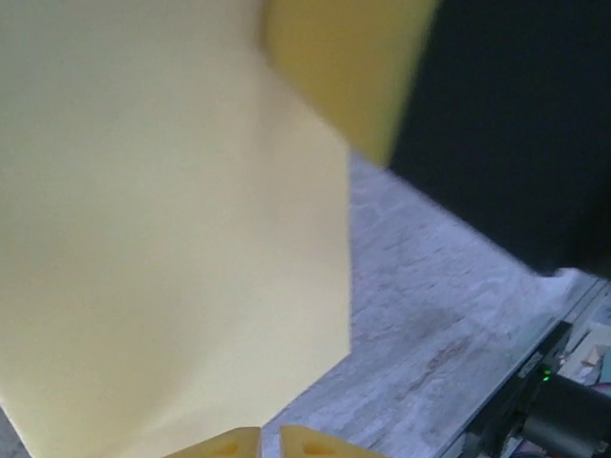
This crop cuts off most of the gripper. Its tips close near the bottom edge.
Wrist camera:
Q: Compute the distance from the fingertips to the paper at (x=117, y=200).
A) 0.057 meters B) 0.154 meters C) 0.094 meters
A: A) 0.057 meters
